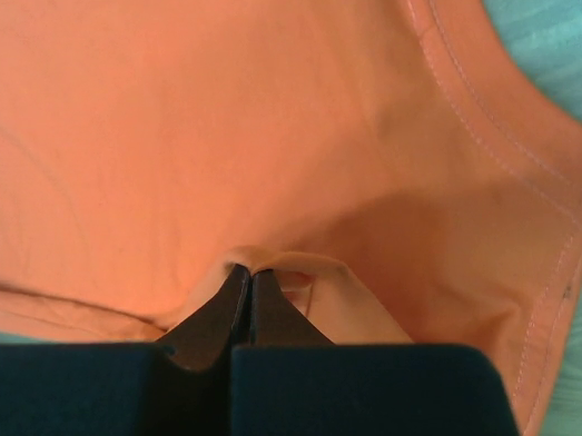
Comparing point x=235, y=243 and point x=273, y=109, the smaller distance from the camera belongs to point x=273, y=109.
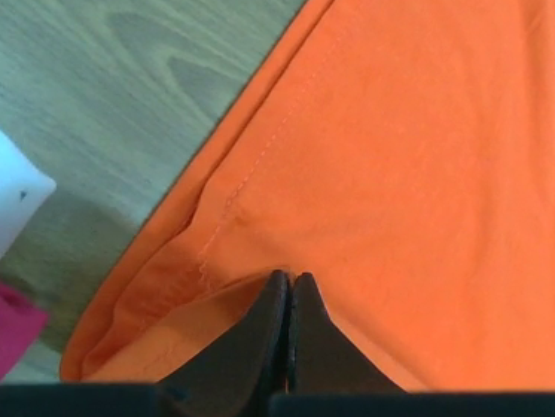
Comparing point x=203, y=386 and point x=400, y=185, the smaller distance from the camera belongs to point x=203, y=386.
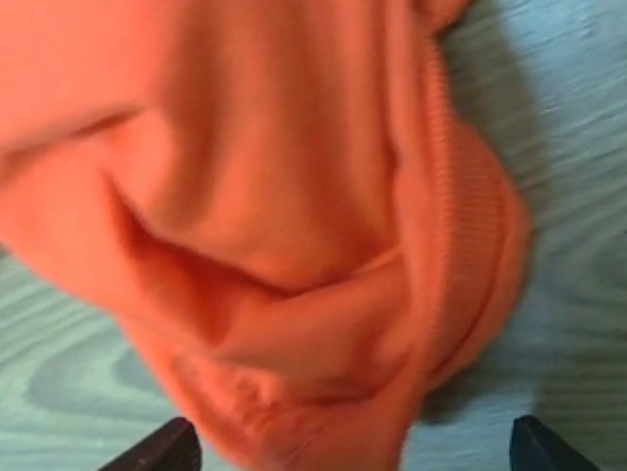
Comparing point x=114, y=407 and point x=48, y=98, the smaller distance from the camera belongs to point x=48, y=98.
